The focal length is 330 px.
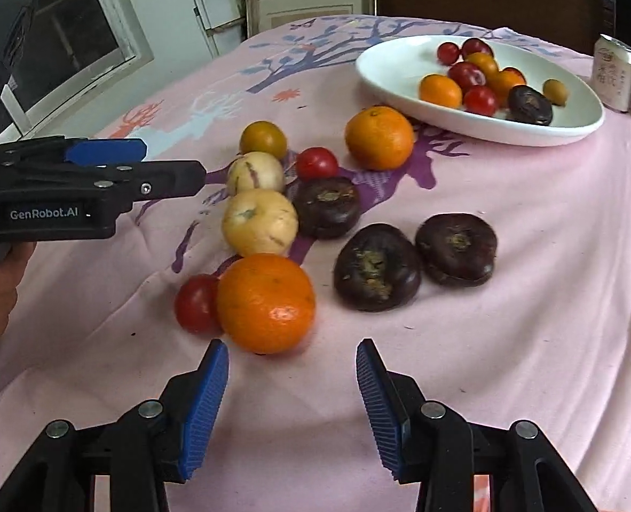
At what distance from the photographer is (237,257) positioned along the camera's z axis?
0.20 metres

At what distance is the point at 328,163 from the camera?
20.5 centimetres

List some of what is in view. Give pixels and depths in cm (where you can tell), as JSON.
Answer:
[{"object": "white plate", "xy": [575, 125]}, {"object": "pale yellow fruit", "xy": [260, 223], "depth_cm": 17.0}]

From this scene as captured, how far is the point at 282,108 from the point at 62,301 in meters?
0.27

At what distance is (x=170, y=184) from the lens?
14.4 centimetres

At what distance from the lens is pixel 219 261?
7.76 inches

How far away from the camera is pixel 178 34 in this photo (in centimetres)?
110.1

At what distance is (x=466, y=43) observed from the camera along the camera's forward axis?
0.29 meters

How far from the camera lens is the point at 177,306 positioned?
0.489 feet

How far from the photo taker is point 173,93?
42.0 cm

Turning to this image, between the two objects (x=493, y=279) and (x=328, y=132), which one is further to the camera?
(x=328, y=132)

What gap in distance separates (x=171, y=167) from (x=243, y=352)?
0.10m

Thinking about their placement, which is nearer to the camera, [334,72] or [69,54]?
[334,72]

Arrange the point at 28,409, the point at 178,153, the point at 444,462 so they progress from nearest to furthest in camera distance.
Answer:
the point at 444,462 < the point at 28,409 < the point at 178,153

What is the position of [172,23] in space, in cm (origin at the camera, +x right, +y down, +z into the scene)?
(-58.9, -100.7, 105.2)

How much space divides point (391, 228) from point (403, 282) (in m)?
0.03

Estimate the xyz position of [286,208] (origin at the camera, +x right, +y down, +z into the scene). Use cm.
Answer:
(-1.5, -2.5, 17.5)

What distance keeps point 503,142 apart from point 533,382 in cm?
17.1
